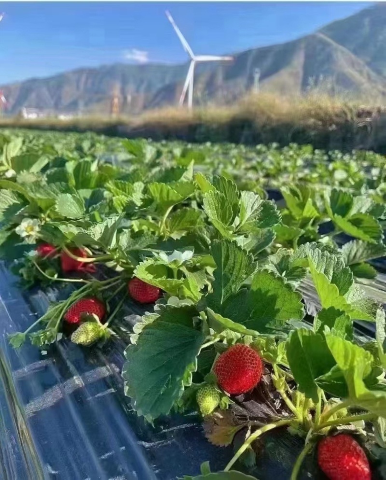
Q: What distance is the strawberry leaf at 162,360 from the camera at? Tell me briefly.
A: About 52.5cm from the camera.
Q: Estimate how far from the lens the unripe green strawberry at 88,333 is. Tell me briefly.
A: Around 69.7cm.
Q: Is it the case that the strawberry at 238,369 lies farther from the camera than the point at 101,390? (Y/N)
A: N
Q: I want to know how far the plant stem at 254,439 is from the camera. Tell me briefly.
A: Its depth is about 52.1cm.
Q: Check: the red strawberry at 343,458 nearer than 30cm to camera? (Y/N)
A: N
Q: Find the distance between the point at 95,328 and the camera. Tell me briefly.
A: Roughly 70.2cm from the viewpoint.
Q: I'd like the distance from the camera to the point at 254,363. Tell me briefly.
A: 53.5cm or so.
